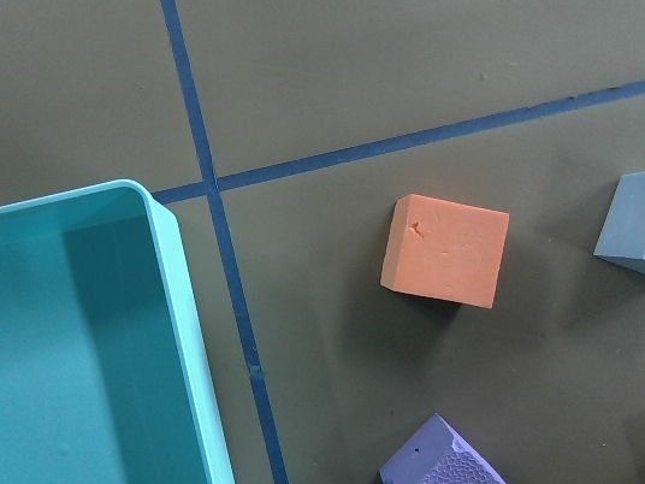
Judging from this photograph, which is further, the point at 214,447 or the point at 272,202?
the point at 272,202

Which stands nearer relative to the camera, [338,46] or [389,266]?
[389,266]

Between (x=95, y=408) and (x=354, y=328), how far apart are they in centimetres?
19.0

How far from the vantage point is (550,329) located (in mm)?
407

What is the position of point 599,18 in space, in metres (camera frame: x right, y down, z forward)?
(0.200, -0.161, 0.408)

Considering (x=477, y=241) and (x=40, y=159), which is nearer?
(x=477, y=241)

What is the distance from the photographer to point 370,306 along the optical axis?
0.40 meters

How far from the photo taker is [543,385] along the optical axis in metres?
0.41

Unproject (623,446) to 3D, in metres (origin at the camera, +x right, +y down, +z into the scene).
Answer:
(0.219, 0.148, 0.410)

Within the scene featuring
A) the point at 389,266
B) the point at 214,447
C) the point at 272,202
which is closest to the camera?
the point at 214,447

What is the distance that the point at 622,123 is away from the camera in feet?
1.34

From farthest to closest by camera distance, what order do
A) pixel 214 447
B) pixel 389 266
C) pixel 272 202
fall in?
1. pixel 272 202
2. pixel 389 266
3. pixel 214 447

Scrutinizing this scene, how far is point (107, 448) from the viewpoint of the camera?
0.39 meters

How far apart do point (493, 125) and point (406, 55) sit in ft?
0.26

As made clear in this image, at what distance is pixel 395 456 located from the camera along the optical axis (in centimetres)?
39.8

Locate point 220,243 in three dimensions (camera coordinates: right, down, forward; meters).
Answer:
(-0.072, 0.001, 0.394)

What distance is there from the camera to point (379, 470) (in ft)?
1.31

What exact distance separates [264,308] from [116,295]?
104mm

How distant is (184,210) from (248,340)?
10.2 centimetres

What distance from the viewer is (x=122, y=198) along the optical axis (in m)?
0.32

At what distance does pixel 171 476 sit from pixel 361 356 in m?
0.16

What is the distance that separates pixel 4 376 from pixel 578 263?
1.359 ft

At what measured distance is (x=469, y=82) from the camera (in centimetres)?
40.4
